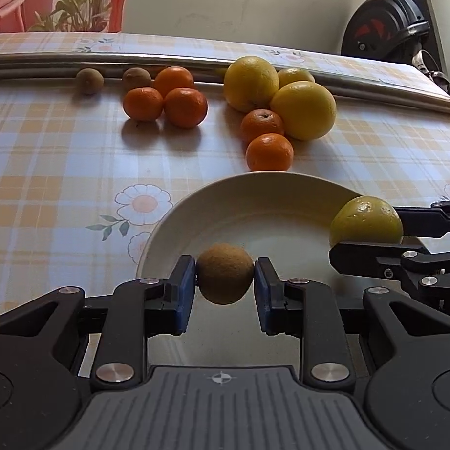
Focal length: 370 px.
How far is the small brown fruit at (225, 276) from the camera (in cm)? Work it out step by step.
Actual span ≈ 2.6 cm
Endpoints: (225, 243), (225, 304)
Span in the image = 304 - 243 = 61 px
Distance from the camera = focal length × actual span / span in the image = 370 × 2.6 / 61 = 15.8 cm
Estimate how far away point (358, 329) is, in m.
0.091
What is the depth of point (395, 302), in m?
0.085
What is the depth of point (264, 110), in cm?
31.7
